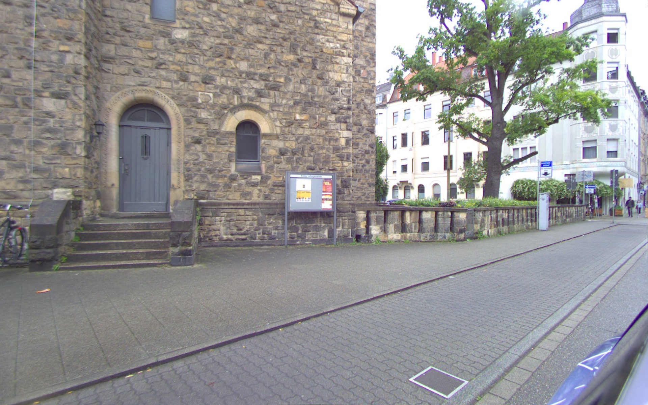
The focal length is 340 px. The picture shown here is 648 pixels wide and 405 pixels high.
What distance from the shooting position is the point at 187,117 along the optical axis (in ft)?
28.5

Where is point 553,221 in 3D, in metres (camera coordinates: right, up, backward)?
(12.51, -1.20, -17.94)

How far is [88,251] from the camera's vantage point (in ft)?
21.4

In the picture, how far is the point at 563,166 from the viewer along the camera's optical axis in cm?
3486

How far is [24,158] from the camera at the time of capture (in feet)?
22.4

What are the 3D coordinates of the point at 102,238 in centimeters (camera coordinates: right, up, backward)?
(-445, -78, -686)

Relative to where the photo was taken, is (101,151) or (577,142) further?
(577,142)

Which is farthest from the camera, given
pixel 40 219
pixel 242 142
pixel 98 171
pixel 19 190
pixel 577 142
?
pixel 577 142

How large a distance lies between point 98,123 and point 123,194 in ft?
6.03

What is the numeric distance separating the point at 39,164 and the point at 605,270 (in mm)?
11861

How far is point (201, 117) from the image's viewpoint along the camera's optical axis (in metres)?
8.79

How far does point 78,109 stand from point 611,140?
41.5 meters

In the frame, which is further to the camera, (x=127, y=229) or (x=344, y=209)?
(x=344, y=209)

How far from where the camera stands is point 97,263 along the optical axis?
6.28 metres

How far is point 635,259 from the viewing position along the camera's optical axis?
8317mm

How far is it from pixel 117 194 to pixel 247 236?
3.37m

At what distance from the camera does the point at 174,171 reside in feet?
28.4

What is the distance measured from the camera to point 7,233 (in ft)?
20.4

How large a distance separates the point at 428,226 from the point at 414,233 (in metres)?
0.54

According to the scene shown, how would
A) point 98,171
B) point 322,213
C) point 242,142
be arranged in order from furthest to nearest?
1. point 242,142
2. point 322,213
3. point 98,171

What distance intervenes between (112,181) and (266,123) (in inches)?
161

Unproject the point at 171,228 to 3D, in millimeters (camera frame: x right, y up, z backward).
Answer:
(-2854, -548, -6465)

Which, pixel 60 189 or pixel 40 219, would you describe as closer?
pixel 40 219
